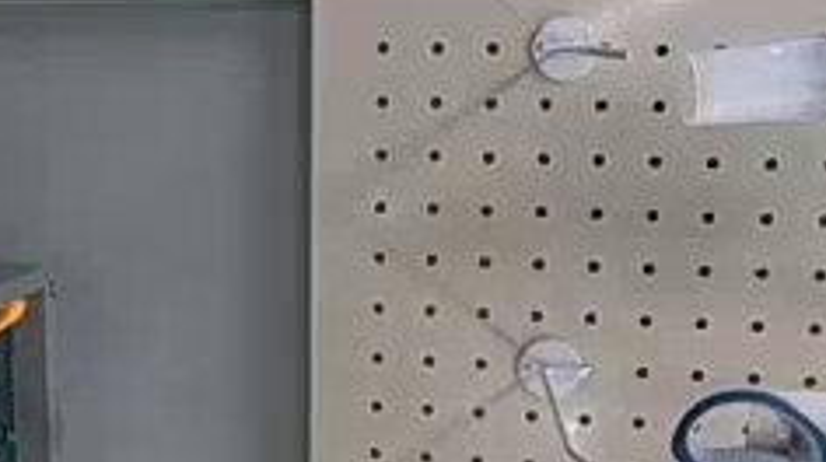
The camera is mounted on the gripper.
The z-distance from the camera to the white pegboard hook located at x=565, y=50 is 389 millimetres.
